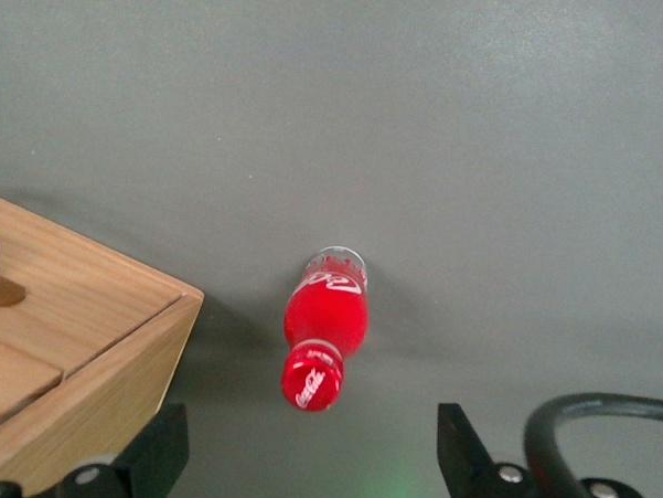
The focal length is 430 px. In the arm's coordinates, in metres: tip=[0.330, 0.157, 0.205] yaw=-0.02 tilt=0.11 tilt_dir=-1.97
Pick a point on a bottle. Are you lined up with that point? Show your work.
Bottle: pixel (327, 306)
Spot straight below the gripper: (315, 367)
Offset right in the picture ≈ 0.002 m
Offset up in the picture ≈ 0.009 m
Picture right, in the arm's axes = (cos(yaw), sin(yaw)) = (cos(-0.02), sin(-0.02)) = (1.000, -0.020)
Picture up, in the arm's axes = (-sin(yaw), cos(yaw)) = (0.020, 1.000)
Move = offset right × picture right + offset up × picture up = 0.002 × (1.000, -0.020) + 0.009 × (0.020, 1.000) = (0.002, 0.009) m
Target = tip + move = (0.330, 0.157) + (0.002, 0.009) = (0.332, 0.166) m
Length of the move = √(0.002² + 0.009²) = 0.009 m
Lined up (within 0.02 m)? 0.009 < 0.02, so yes
